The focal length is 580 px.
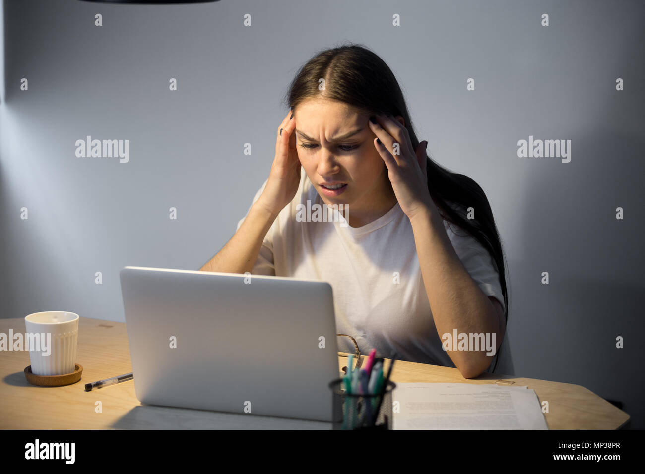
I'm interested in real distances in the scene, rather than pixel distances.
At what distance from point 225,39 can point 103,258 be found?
1174 mm

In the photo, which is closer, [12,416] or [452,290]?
[12,416]

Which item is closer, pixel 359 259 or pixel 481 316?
pixel 481 316

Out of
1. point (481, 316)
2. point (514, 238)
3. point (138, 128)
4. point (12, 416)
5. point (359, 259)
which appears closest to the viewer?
point (12, 416)

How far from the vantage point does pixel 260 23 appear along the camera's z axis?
2385 millimetres

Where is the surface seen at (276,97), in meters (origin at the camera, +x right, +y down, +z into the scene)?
(-0.19, -0.57, 2.38)

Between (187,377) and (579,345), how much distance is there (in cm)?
151

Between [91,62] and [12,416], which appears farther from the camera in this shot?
[91,62]

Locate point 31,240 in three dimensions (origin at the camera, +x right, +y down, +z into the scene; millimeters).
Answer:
(-1395, 15, 2773)

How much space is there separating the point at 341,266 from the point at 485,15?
3.48 ft

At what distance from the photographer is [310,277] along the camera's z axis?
169 cm

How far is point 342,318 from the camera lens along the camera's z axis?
1562 mm

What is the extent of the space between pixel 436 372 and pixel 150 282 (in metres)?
0.64

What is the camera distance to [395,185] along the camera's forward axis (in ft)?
4.55

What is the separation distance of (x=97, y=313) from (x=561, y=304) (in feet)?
6.84

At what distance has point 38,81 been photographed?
2.71m

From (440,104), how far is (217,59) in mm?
989

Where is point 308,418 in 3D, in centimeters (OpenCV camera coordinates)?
(-2, 31, 98)

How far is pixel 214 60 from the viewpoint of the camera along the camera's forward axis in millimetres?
2471

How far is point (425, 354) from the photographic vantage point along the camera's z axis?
1.52m

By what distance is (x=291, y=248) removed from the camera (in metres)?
1.71

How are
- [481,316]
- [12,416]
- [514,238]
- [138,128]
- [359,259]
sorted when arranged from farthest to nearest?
[138,128] > [514,238] > [359,259] > [481,316] > [12,416]

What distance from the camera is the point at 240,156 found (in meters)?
2.46
